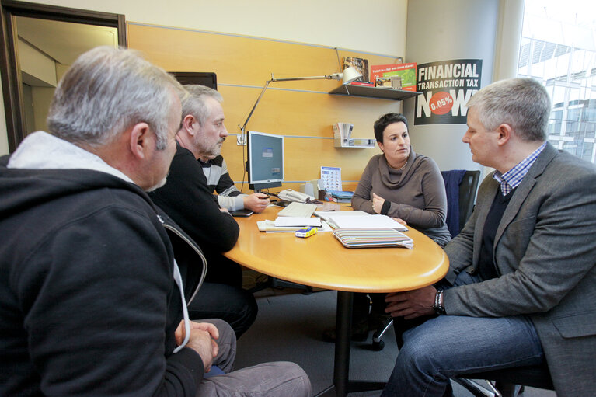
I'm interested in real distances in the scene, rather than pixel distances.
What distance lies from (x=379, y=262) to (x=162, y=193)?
0.79m

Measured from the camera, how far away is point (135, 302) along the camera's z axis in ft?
1.41

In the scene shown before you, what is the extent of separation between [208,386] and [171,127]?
608mm

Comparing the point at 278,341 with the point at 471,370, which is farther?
the point at 278,341

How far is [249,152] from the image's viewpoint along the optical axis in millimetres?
2010

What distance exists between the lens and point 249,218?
5.24ft

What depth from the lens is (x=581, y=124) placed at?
212 cm

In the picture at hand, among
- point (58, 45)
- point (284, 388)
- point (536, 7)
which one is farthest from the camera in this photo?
point (58, 45)

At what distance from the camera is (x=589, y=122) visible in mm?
2068

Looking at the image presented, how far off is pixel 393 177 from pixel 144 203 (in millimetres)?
1710

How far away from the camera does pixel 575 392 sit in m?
0.79

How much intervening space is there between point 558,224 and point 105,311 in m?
1.09

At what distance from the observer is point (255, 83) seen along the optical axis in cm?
265

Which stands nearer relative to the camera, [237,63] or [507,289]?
[507,289]

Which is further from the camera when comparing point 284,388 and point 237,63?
point 237,63

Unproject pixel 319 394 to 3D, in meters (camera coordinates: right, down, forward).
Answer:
(0.09, 0.84, 1.24)

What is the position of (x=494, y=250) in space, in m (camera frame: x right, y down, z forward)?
(0.68, 0.18, 1.00)

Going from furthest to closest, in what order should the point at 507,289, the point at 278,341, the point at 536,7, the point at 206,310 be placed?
the point at 536,7, the point at 278,341, the point at 206,310, the point at 507,289

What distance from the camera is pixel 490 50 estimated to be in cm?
270

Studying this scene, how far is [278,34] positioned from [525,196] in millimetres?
2498

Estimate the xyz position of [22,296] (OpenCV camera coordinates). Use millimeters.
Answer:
(-368, 131, 384)

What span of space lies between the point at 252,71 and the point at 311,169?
1076 mm

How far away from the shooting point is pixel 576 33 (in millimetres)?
2152
